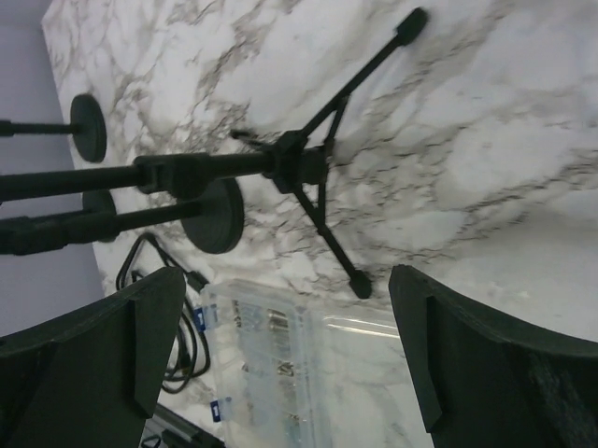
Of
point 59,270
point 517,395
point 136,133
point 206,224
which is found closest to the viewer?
point 517,395

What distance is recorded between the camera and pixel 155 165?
0.172 meters

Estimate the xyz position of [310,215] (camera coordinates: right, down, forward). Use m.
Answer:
(0.007, -0.008, 0.263)

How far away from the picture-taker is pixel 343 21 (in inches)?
10.36

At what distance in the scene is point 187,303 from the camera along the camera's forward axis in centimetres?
48.8

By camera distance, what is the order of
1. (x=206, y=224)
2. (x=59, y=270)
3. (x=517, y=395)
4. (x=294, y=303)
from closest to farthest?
(x=517, y=395)
(x=294, y=303)
(x=206, y=224)
(x=59, y=270)

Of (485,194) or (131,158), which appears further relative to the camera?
(131,158)

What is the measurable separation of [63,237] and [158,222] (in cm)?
8.6

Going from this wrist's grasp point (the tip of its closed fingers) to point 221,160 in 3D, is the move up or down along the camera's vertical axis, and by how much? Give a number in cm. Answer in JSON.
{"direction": "up", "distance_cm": 5.6}

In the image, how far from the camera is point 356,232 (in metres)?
0.291

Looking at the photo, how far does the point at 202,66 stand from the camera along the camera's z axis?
0.378m

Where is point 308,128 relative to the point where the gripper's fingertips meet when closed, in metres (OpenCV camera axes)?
(0.011, -0.082, 0.085)

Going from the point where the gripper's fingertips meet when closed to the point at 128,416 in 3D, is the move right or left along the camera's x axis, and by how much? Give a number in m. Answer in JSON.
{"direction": "left", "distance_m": 0.042}

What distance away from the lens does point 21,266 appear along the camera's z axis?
2.137ft

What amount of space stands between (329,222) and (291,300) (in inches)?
3.75

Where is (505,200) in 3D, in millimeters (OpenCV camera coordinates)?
(121, -15, 216)

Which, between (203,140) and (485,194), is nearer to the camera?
(485,194)

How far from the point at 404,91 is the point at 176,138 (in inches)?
11.48

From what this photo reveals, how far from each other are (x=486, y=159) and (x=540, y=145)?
0.028m

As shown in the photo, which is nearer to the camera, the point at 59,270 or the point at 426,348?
the point at 426,348

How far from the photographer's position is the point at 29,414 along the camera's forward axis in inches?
2.53

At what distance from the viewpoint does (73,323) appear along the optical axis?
0.284 feet

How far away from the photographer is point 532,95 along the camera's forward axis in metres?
0.197

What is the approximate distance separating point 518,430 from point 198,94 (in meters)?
0.399

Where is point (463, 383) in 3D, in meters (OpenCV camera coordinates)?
(0.038, 0.037, 0.085)

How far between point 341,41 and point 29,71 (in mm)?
704

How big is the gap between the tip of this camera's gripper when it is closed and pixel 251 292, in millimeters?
247
